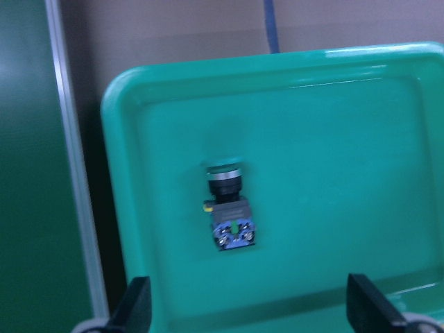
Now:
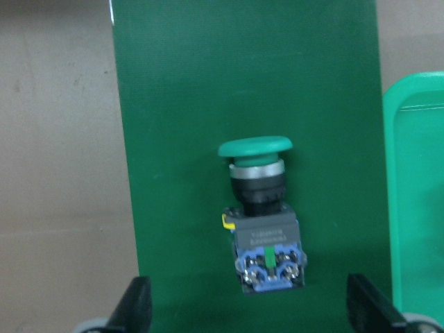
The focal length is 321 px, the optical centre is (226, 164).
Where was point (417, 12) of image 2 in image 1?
[160, 19]
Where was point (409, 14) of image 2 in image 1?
[153, 20]
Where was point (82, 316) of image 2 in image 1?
out of view
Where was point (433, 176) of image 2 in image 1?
[185, 161]
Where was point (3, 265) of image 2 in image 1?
out of view
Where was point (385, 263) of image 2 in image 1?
[72, 230]
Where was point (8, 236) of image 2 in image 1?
out of view
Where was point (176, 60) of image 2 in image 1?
out of view
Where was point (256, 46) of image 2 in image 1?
out of view
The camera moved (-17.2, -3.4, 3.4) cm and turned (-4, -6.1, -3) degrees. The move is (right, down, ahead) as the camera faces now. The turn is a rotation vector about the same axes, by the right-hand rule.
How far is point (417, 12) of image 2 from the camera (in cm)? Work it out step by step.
Match in image 1: (160, 19)
Lens distortion: small
Corrected for the turn = (160, 19) rotated by (4, 6.1, 3) degrees = (202, -9)
Shift in x = 202 − 417 = -215 px
Pixels from centre = 202 − 226 = -24 px
Depth = (focal length × move right − pixels from centre × move ahead) / shift = (321 × (-17.2) − (-24) × 3.4) / (-215) = (-5521.2 − (-81.6)) / (-215) = -5439.6 / (-215) = 25.3 cm
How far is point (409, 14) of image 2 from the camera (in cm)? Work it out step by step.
Match in image 1: (153, 20)
Lens distortion: small
Corrected for the turn = (153, 20) rotated by (4, 6.1, 3) degrees = (195, -8)
Shift in x = 195 − 409 = -214 px
Pixels from centre = 195 − 226 = -31 px
Depth = (focal length × move right − pixels from centre × move ahead) / shift = (321 × (-17.2) − (-31) × 3.4) / (-214) = (-5521.2 − (-105.4)) / (-214) = -5415.8 / (-214) = 25.3 cm
